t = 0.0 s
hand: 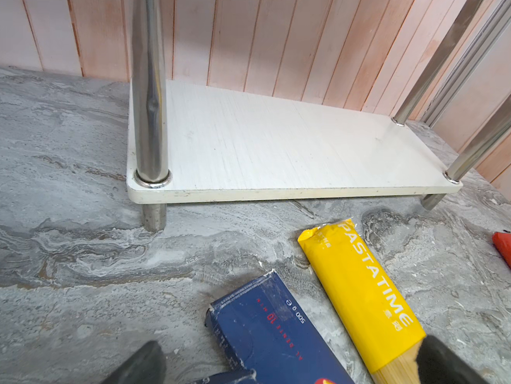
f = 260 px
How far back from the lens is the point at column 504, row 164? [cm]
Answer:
61.9
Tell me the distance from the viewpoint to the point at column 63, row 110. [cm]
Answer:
38.6
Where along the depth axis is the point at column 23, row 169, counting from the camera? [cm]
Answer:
30.8
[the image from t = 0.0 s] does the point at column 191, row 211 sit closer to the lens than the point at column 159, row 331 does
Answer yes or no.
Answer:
No
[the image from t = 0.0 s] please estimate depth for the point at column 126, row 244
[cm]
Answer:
27.4
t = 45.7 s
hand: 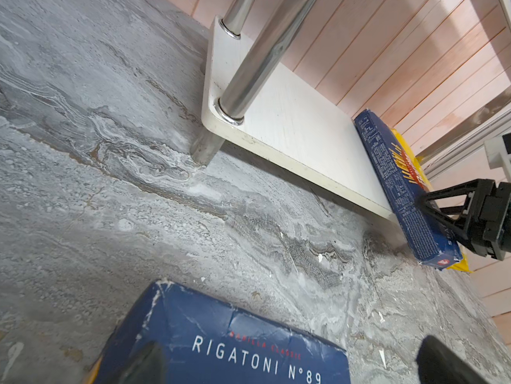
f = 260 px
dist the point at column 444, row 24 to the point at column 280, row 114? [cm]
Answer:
49.8
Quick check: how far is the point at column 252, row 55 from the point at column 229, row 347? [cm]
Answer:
19.3
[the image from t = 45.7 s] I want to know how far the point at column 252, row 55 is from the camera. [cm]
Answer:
21.3
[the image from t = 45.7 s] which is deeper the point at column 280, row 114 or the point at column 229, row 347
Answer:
point at column 280, row 114
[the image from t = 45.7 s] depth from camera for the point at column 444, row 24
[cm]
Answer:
52.3
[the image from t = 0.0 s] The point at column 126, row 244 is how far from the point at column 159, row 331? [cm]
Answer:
9.0
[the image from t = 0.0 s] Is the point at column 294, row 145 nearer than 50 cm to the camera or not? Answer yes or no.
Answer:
Yes
